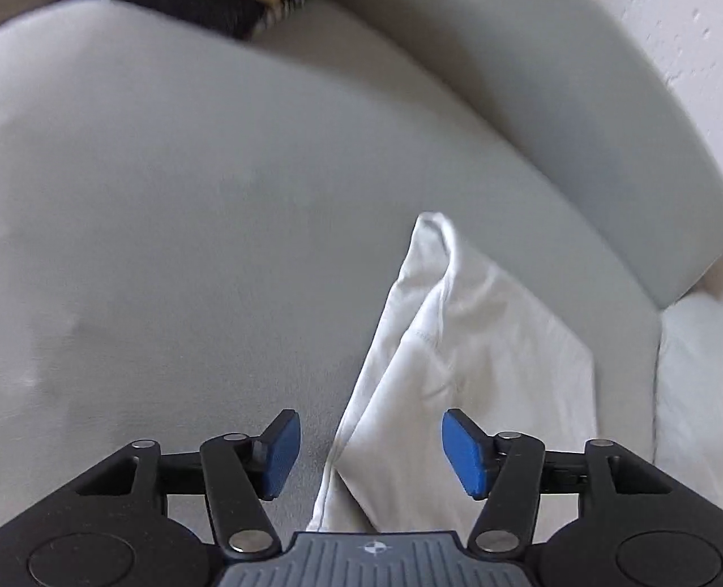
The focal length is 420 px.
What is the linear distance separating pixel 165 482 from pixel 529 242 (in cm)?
39.5

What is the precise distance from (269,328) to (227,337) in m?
0.022

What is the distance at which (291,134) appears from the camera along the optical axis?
0.279m

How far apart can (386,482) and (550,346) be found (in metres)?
0.216

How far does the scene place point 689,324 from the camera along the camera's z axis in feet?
1.880

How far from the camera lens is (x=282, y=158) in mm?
262

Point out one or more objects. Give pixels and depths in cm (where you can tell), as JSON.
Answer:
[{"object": "textured wall", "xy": [710, 34]}, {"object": "white pillow", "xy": [704, 402], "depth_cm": 47.5}]

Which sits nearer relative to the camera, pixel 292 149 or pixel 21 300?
pixel 21 300

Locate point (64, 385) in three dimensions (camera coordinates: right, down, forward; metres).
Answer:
(-0.112, 0.033, 0.128)

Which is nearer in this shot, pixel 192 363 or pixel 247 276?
pixel 192 363

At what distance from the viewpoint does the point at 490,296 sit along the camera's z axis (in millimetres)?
304

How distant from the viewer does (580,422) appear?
1.019ft

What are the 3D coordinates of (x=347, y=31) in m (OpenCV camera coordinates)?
(-0.019, -0.303, 0.422)

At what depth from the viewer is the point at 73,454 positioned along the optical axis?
0.119 meters

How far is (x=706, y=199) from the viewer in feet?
1.700

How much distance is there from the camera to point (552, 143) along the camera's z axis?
1.779 feet

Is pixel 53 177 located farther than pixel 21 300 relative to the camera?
Yes

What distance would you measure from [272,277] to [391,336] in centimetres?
7.3
